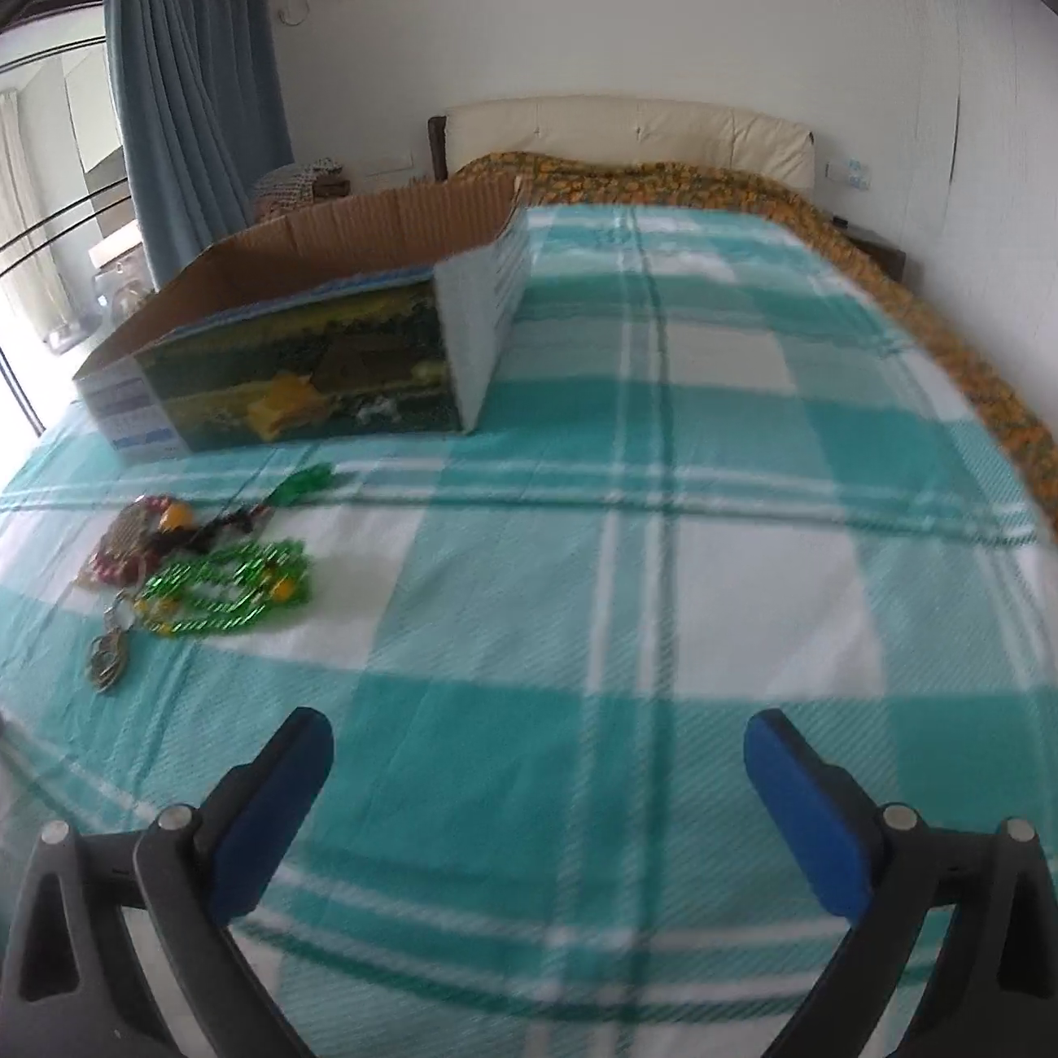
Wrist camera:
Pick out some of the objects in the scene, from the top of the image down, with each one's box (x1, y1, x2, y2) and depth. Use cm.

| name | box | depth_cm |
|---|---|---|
| cardboard box | [75, 177, 528, 461] | 18.0 |
| dark nightstand | [835, 218, 907, 283] | 157.9 |
| green bead bracelet | [134, 540, 309, 636] | 18.1 |

